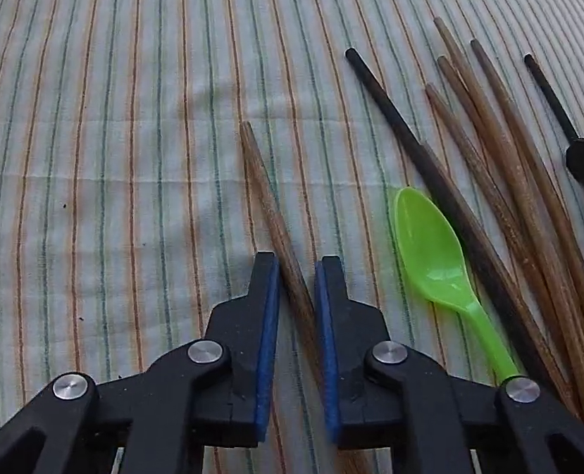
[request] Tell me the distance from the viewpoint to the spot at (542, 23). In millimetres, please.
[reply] Estimated at 192 mm.
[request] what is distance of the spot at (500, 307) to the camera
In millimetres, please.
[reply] Around 138 mm.
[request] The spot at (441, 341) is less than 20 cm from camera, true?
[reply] Yes
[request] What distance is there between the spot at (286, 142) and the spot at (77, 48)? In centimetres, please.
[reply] I'd say 8.8 cm.
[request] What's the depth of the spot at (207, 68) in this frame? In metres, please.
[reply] 0.146 m.
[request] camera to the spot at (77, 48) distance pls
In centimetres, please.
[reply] Depth: 13.9 cm.
